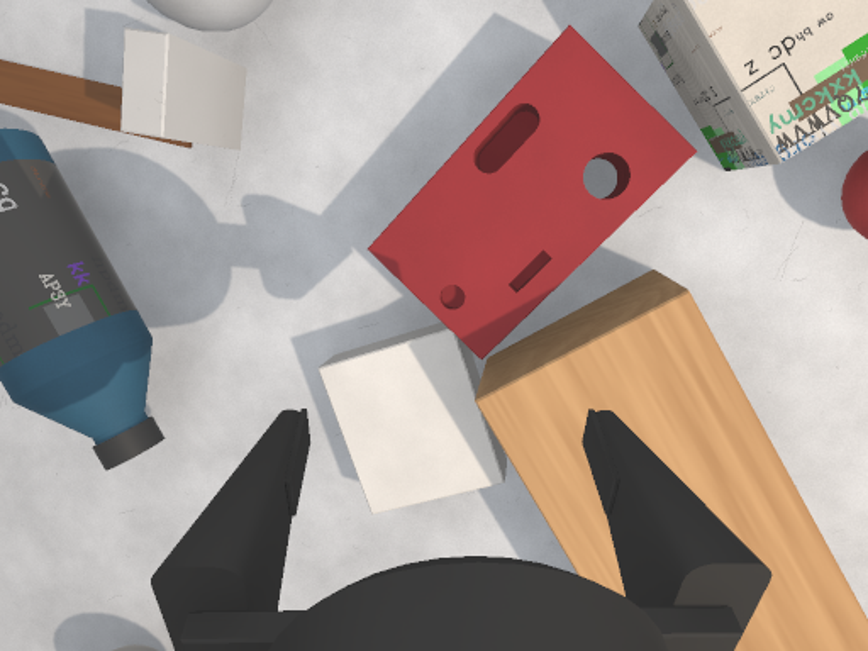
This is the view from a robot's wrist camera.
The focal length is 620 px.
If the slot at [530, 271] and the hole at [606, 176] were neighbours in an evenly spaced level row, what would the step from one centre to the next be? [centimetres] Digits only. 4.7
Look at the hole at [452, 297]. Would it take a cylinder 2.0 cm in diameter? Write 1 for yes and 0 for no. 0
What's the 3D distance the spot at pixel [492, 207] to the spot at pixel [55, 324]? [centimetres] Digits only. 19.6
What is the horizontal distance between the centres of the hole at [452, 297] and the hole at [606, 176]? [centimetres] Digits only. 7.8
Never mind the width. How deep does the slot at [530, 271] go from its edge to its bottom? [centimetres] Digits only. 0.9
